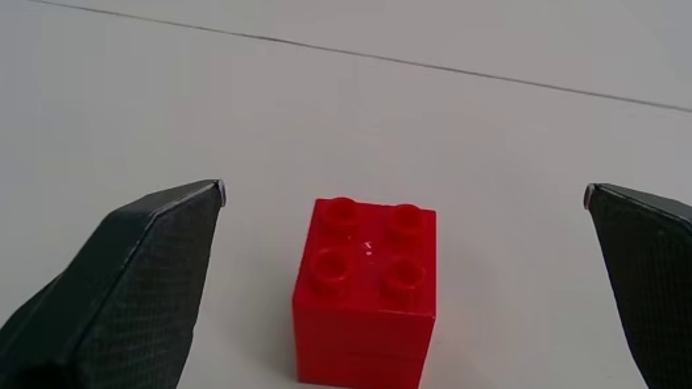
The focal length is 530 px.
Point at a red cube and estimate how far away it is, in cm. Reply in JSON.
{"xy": [365, 294], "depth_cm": 11.3}
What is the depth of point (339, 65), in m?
0.245
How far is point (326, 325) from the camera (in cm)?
11.4
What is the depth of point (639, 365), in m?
0.080
